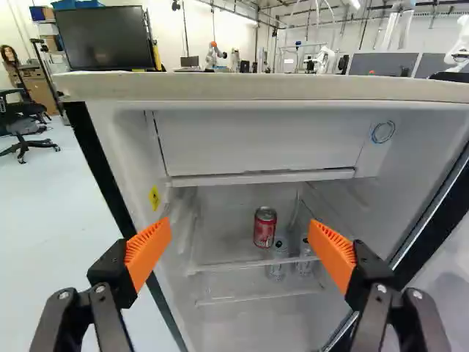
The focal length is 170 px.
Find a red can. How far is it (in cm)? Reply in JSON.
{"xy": [266, 215], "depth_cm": 43.8}
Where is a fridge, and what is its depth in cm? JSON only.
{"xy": [362, 155], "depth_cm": 30.2}
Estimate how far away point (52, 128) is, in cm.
286.9
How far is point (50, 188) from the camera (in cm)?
136.0
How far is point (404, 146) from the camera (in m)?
0.273
